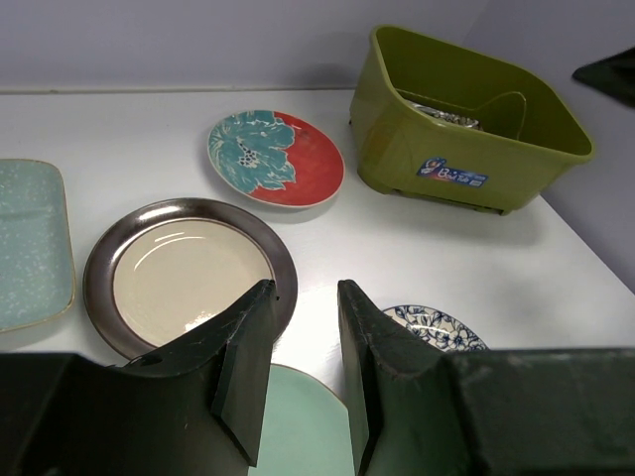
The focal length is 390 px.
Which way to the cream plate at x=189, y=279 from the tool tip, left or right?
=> Left for the cream plate at x=189, y=279.
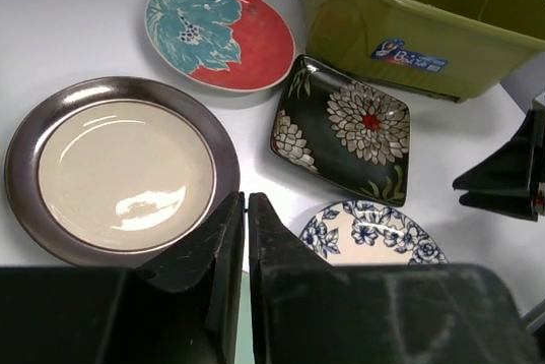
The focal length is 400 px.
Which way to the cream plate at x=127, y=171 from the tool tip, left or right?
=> Left for the cream plate at x=127, y=171.
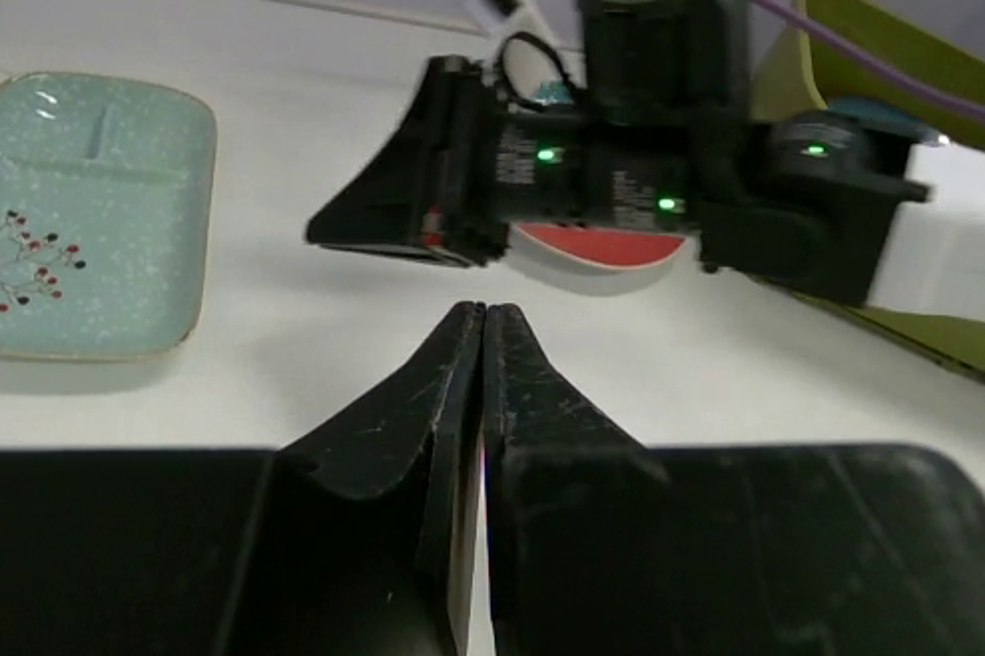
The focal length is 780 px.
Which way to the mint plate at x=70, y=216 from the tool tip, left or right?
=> Left for the mint plate at x=70, y=216.
